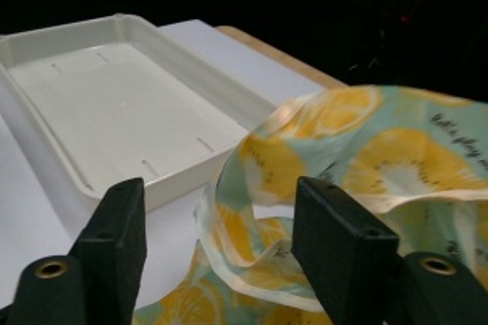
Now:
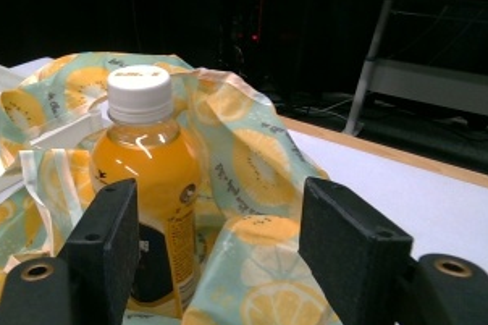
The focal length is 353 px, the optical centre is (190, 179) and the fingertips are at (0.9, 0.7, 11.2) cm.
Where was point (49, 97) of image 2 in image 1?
[327, 168]
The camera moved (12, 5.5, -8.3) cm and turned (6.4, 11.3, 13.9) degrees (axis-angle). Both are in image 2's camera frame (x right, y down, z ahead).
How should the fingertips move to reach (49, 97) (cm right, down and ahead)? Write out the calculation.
Match in image 1: (327, 168)
Lens distortion: small
Corrected for the turn = (327, 168) rotated by (-6.4, -11.3, -13.9) degrees = (251, 184)
Disparity in x = 251 - 49 = 202 px
Pixels from centre = 251 - 190 = 61 px
Depth = (focal length × move right - pixels from centre × move ahead) / disparity = (353 × 12 - 61 × (-8.3)) / 202 = (4236 - (-506.3)) / 202 = 4742.3 / 202 = 23.5 cm
Right of the camera = (x - centre x) × depth / focal length = (49 - 190) × 23.5 / 353 = -9.4 cm
Down from the camera = (y - centre y) × depth / focal length = (97 - 179) × 23.5 / 353 = -5.5 cm
From the fingertips = (right, down, depth) - fingertips = (-9.4, -5.5, 23.5) - (0.9, 0.7, 11.2) = (-10.3, -6.2, 12.3) cm
Would closing now pinch that exact spot? no
